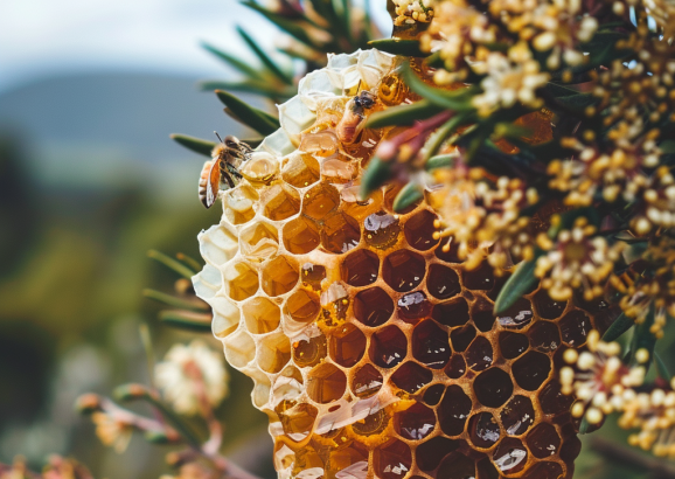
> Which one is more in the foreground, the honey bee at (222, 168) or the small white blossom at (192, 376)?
honey bee
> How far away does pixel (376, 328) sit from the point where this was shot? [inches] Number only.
4.0
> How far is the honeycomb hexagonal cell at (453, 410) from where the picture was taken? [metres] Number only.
0.103
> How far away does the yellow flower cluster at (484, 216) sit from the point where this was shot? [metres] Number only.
0.080
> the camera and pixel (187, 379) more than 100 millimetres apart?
yep
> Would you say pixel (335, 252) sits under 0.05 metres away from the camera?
nope
